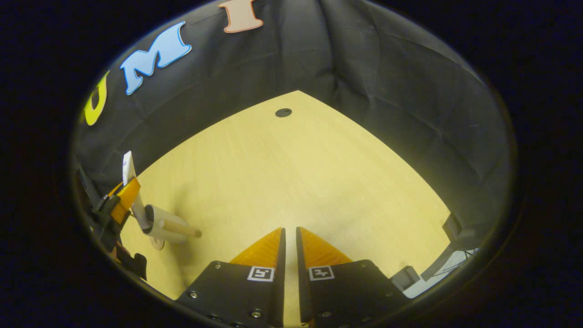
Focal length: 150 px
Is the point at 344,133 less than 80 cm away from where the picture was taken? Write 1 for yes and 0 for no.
1
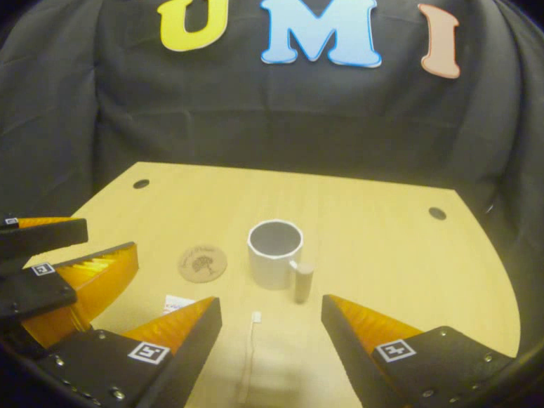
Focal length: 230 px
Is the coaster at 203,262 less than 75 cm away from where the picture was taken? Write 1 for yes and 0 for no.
1
